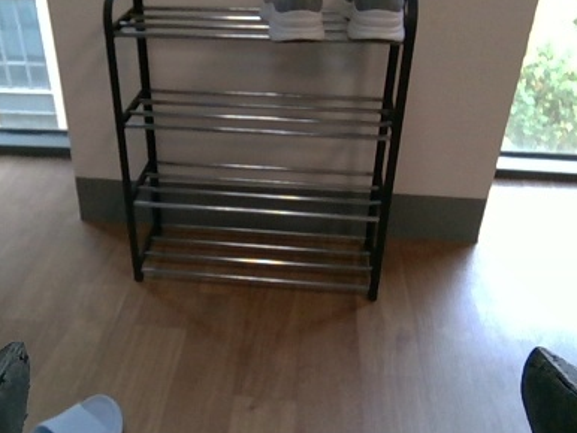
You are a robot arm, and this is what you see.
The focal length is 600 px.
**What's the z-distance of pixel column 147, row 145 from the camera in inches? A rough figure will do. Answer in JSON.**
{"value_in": 50}

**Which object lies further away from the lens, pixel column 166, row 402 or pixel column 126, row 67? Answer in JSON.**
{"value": "pixel column 126, row 67"}

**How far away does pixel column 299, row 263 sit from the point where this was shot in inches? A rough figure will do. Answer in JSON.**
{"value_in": 48}

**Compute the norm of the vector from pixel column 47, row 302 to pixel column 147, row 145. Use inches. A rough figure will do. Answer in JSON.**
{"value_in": 16}

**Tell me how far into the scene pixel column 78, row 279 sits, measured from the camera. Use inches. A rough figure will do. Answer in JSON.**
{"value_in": 45}

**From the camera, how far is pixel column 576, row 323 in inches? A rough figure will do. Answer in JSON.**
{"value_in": 45}

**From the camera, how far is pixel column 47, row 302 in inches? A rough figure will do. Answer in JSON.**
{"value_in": 42}

